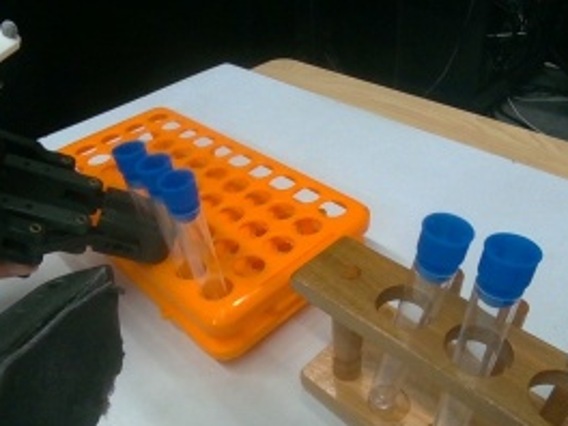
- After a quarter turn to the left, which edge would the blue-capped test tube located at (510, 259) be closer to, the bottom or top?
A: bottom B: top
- B
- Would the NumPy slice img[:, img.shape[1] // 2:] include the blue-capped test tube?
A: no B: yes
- B
